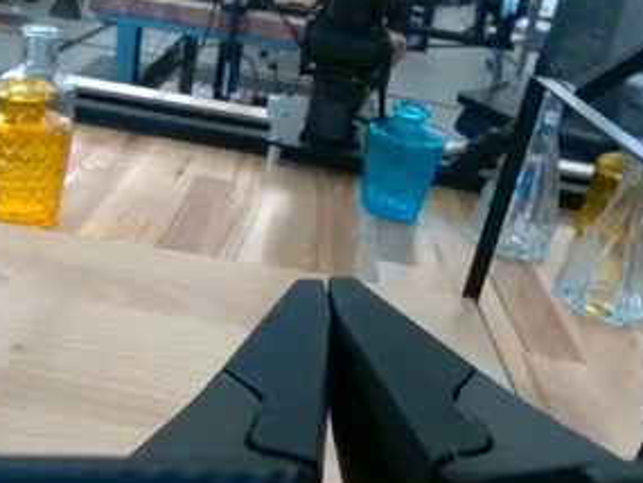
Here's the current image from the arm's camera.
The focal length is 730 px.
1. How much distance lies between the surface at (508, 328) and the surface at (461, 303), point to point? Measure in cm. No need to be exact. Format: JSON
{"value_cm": 4}
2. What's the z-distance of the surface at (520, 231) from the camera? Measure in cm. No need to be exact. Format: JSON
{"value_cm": 63}
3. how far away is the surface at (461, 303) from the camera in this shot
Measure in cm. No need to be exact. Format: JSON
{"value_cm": 54}
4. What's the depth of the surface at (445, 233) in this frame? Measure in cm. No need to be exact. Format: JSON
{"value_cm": 66}
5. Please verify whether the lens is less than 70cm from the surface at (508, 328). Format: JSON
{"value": true}
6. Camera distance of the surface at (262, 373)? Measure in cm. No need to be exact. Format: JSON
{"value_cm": 7}
